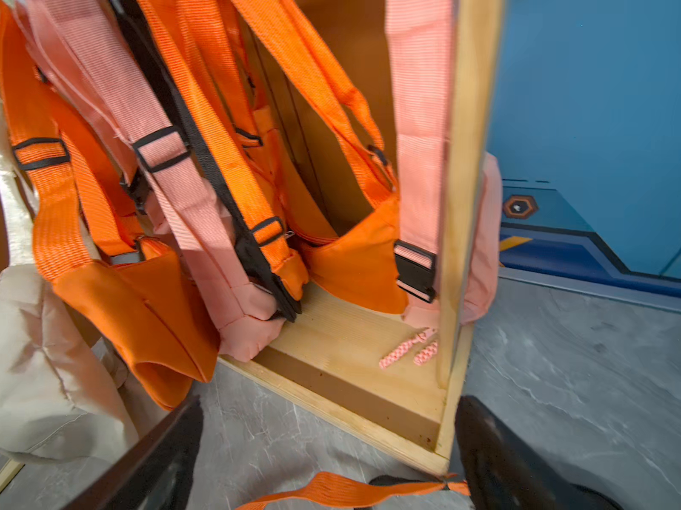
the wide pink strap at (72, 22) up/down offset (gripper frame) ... Up 5.3 in
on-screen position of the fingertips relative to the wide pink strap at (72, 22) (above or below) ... Below
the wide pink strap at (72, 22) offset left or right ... Left 7.8 in
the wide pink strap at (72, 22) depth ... 8.6 in
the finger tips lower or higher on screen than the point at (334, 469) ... Higher
